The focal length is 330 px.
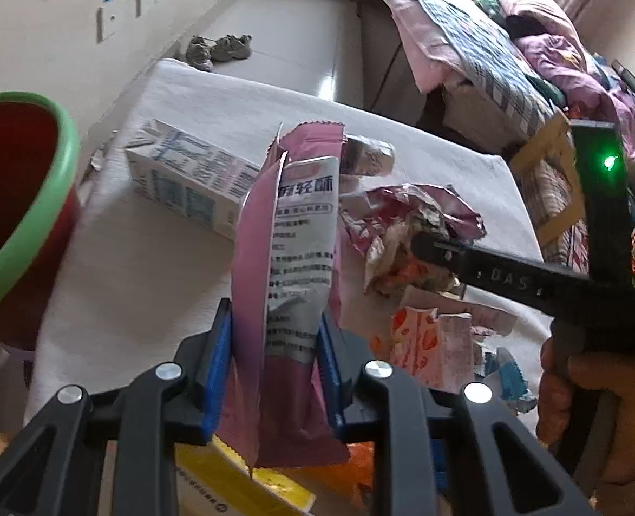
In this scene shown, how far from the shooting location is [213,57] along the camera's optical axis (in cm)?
100.6

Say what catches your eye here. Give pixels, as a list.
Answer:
- messy bed [466,31]

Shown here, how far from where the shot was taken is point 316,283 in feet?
0.339

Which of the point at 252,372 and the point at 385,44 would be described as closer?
the point at 252,372

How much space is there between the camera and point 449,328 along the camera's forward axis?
0.202m

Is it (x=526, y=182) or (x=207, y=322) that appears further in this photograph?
(x=526, y=182)

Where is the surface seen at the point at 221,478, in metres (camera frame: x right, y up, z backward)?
(-0.046, -0.119, -0.144)

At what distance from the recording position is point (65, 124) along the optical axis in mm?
198

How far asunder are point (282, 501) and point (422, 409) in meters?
0.123

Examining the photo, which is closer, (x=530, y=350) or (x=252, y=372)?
(x=252, y=372)

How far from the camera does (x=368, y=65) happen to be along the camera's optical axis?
47.86 inches

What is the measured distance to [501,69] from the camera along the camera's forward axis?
0.661 m

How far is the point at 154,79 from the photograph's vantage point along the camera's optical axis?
294mm

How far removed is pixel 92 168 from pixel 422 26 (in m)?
0.975

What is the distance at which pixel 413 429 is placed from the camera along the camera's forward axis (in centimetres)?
6.0

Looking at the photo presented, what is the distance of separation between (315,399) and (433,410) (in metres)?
0.040

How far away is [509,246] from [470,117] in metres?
0.417

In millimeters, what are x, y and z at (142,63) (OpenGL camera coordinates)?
(-504, 567, -753)
